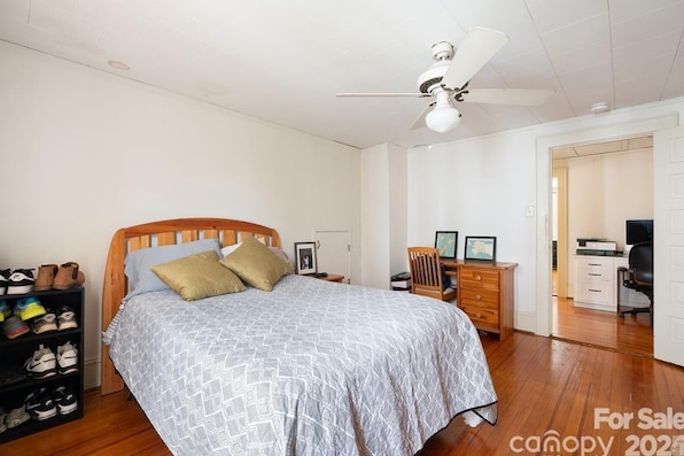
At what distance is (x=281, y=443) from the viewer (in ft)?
3.09

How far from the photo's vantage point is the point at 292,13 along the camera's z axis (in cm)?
172

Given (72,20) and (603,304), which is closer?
(72,20)

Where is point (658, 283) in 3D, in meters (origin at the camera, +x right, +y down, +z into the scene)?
(2.88, 0.50, 2.82)

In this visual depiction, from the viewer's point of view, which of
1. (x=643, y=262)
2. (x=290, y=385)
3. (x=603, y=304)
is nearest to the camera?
(x=290, y=385)

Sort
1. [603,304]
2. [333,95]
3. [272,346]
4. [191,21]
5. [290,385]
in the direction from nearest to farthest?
[290,385], [272,346], [191,21], [333,95], [603,304]

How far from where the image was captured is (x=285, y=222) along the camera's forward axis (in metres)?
3.57

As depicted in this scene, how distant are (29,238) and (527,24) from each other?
11.0 ft

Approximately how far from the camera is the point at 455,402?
1.70 meters

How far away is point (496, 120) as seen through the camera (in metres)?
3.39

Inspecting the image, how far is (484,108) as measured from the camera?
121 inches

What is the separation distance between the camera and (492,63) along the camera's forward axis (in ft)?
7.10

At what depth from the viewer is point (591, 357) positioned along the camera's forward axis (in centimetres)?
287

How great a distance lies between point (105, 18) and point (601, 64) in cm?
321

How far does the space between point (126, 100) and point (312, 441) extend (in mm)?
2740

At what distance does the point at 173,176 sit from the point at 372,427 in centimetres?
249

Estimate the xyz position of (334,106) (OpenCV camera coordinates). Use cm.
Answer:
(-7, -114, 297)

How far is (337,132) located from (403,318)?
8.91 feet

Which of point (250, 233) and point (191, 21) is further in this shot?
point (250, 233)

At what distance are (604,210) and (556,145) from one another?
7.35 ft

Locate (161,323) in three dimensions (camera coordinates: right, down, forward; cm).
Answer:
(-95, 50, 166)

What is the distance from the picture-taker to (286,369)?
3.62 feet

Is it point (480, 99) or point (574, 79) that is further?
point (574, 79)
